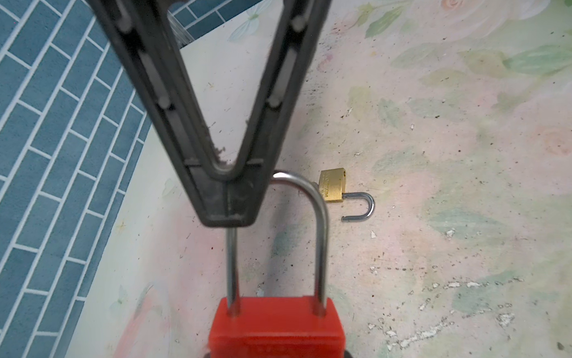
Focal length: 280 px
does the red padlock at pixel (276, 333) exceed 12 centimeters in distance from the camera Answer: No.
How far is the spot at pixel (212, 285) from me, looking through this camera? Answer: 34.4 centimeters.
How far is the red padlock at pixel (276, 333) located from the spot at pixel (378, 254)? Answer: 20.5 centimeters.
From the spot at pixel (516, 192), how far is the spot at pixel (212, 285)? Answer: 32.4 centimeters.
Let me check the distance from the spot at pixel (283, 19) to the spot at pixel (522, 119). Answer: 27.4 centimeters.
depth of the spot at pixel (400, 40) Answer: 35.5 centimeters.
please estimate depth for the spot at pixel (516, 192) Answer: 22.4 centimeters.
What's the camera depth reading for the spot at pixel (283, 19)? Answer: 5.8 centimeters.
